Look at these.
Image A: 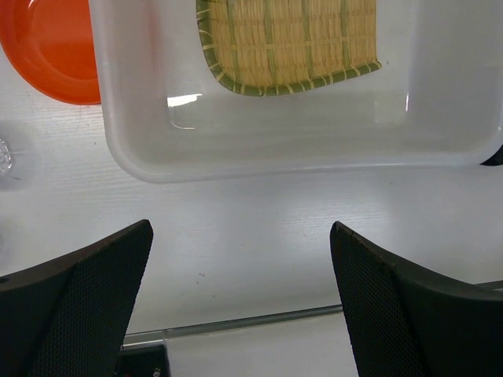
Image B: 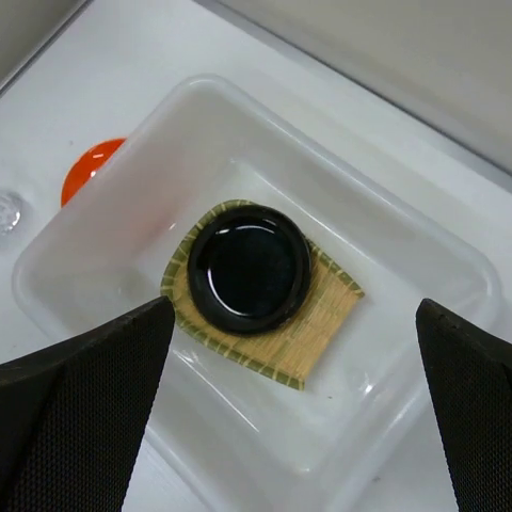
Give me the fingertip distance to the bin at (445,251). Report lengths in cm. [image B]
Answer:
24.9cm
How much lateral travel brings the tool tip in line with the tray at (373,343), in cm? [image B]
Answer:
right 7.6cm
